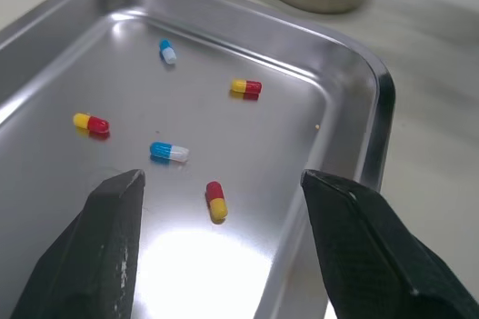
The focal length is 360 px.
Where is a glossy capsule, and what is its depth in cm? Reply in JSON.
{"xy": [95, 124], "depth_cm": 18.8}
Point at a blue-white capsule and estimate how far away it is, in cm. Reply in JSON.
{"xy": [168, 55], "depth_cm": 23.0}
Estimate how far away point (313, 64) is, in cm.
23.0
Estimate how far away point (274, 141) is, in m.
0.198
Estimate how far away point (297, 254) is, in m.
0.147
